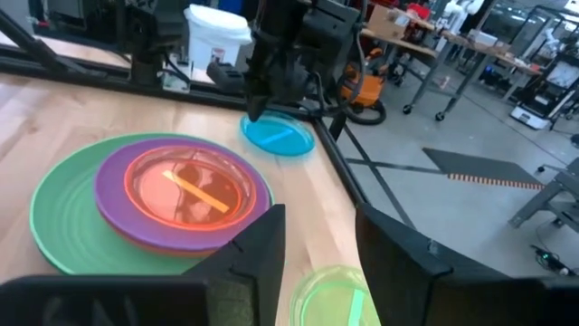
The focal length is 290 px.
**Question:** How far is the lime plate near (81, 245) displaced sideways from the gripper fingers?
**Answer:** 0.216 m to the left

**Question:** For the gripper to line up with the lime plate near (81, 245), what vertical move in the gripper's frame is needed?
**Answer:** 0.118 m down

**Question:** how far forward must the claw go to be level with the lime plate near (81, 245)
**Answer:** 0.143 m

